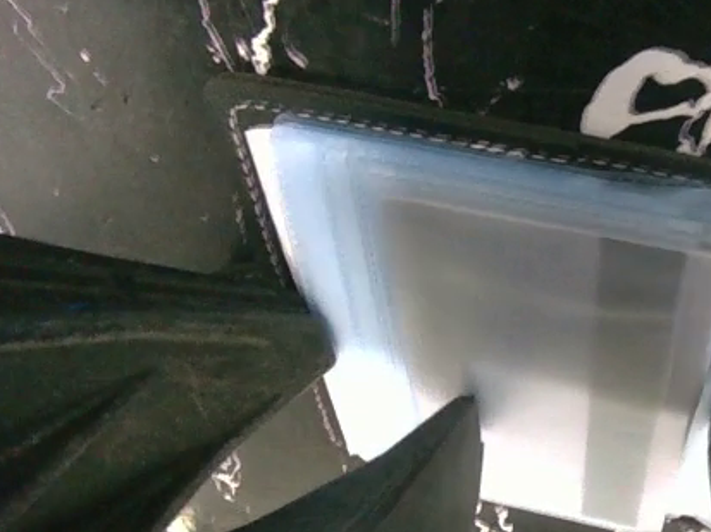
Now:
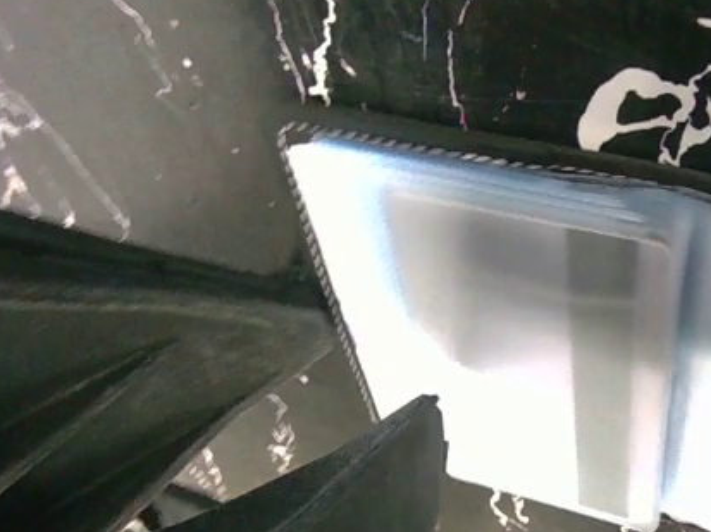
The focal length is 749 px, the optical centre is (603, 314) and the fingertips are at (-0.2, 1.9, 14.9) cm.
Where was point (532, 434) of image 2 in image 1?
[537, 447]
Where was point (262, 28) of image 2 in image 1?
[182, 11]
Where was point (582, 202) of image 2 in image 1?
[620, 207]
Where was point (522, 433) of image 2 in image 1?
[527, 445]
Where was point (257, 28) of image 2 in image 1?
[175, 11]
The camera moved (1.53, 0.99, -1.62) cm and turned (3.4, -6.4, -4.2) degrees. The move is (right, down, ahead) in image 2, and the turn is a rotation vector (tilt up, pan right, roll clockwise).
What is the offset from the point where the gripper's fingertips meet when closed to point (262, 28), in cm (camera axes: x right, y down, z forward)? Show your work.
Match in image 1: (182, 11)
Lens distortion: small
With the camera's turn undone = (182, 11) rotated by (-3.4, 6.4, 4.2) degrees = (313, 51)
Shift in x = 313 - 262 = 51 px
Pixels from centre = 313 - 603 = -290 px
Depth = (focal length * move right - pixels from centre * move ahead) / shift = (749 * 1.53 - (-290) * (-1.62)) / 51 = (1145.97 - 469.8) / 51 = 676.17 / 51 = 13.3 cm
Right of the camera = (x - centre x) * depth / focal length = (262 - 603) * 13.3 / 749 = -6.1 cm
Down from the camera = (y - centre y) * depth / focal length = (28 - 314) * 13.3 / 749 = -5.1 cm
Offset = (right, down, depth) - fingertips = (-6.1, -5.1, 13.3) - (-0.2, 1.9, 14.9) = (-5.9, -7.0, -1.6) cm
Would the fingertips close on that exact spot? no
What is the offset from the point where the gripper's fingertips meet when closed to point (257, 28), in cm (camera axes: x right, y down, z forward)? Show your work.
Match in image 1: (175, 11)
Lens distortion: small
With the camera's turn undone = (175, 11) rotated by (-3.4, 6.4, 4.2) degrees = (307, 51)
Shift in x = 307 - 257 = 50 px
Pixels from centre = 307 - 603 = -296 px
Depth = (focal length * move right - pixels from centre * move ahead) / shift = (749 * 1.53 - (-296) * (-1.62)) / 50 = (1145.97 - 479.52) / 50 = 666.45 / 50 = 13.3 cm
Right of the camera = (x - centre x) * depth / focal length = (257 - 603) * 13.3 / 749 = -6.1 cm
Down from the camera = (y - centre y) * depth / focal length = (28 - 314) * 13.3 / 749 = -5.1 cm
Offset = (right, down, depth) - fingertips = (-6.1, -5.1, 13.3) - (-0.2, 1.9, 14.9) = (-5.9, -7.0, -1.6) cm
Would the fingertips close on that exact spot? no
